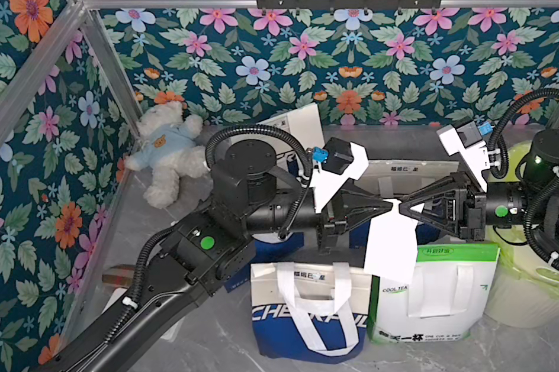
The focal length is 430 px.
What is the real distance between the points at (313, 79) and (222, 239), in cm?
73.8
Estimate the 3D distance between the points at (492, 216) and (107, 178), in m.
0.961
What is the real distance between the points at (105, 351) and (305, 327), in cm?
34.7
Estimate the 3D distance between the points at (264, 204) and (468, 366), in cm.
58.5
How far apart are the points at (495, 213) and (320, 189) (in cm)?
22.1
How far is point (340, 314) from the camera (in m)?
0.694
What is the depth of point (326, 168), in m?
0.487
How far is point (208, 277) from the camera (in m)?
0.457
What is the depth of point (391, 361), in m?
0.836
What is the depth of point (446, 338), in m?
0.813
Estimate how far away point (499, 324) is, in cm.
88.0
